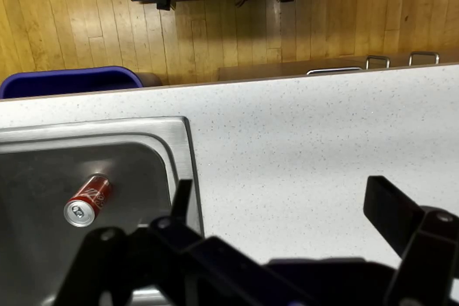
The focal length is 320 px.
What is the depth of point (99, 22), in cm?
119.8
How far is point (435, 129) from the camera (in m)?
0.494
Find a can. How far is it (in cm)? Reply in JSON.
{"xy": [90, 198], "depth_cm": 57.2}
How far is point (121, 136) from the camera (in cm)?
47.8
